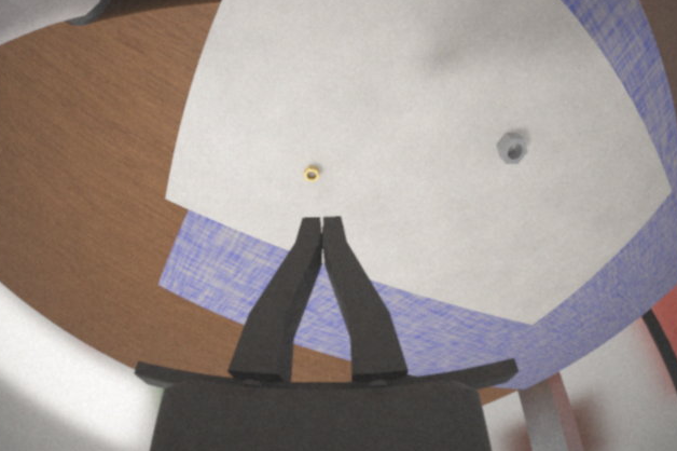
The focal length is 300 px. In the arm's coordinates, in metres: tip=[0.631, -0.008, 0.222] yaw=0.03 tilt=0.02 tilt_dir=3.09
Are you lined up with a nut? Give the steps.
Nut: at (312, 169)
Spot straight below the gripper: (330, 123)
Gap right in the picture ≈ -0.017 m
Gap up in the picture ≈ -0.041 m
Picture right, in the arm's axes = (cos(yaw), sin(yaw)) = (cos(0.03), sin(0.03)) = (1.000, 0.030)
Picture up, in the arm's axes = (-sin(yaw), cos(yaw)) = (-0.030, 1.000)
Move = gap right × picture right + gap up × picture up = -0.017 × (1.000, 0.030) + (-0.041) × (-0.030, 1.000) = (-0.016, -0.042) m
Target = tip + move = (0.631, -0.008) + (-0.016, -0.042) = (0.615, -0.050) m
Distance to move = √((-0.016)² + (-0.042)²) = 0.045 m
Lined up (within 0.02 m)? 0.045 ≥ 0.02, so no
